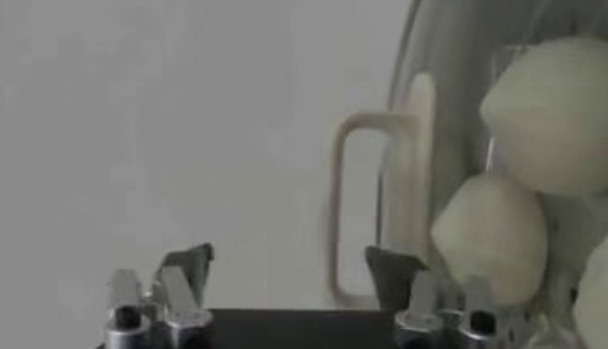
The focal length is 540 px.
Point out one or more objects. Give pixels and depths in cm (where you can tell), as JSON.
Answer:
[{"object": "lid handle", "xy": [331, 217]}, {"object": "buns", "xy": [559, 115], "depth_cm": 24.1}]

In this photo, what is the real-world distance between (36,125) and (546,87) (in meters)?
0.463

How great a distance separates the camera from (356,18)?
54.6 cm

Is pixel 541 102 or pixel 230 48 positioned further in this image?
pixel 230 48

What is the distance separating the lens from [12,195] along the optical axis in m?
0.518

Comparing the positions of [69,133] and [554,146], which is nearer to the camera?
[554,146]

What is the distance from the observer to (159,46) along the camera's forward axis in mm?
527

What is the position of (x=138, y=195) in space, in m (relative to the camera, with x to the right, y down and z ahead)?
(-0.167, 0.021, 0.535)

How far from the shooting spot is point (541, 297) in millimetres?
308

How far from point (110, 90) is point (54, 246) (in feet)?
0.539

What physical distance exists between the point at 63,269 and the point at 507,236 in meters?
0.425

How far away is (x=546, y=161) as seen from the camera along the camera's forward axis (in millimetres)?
253

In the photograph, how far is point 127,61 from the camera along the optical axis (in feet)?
1.719

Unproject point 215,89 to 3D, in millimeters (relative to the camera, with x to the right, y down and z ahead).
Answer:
(-90, -86, 535)

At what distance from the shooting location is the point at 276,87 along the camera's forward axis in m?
0.542

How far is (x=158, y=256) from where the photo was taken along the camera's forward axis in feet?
1.772

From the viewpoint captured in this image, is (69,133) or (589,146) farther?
(69,133)

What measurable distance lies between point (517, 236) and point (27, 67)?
0.465 meters
